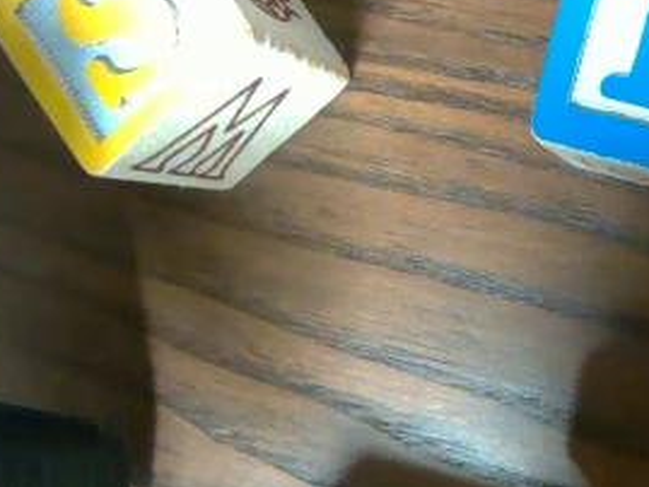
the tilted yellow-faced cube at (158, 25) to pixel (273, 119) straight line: 23 mm
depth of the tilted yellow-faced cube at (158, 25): 106 mm
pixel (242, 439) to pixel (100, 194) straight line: 50 mm
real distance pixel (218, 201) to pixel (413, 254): 36 mm
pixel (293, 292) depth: 132 mm
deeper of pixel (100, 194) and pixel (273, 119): pixel (100, 194)
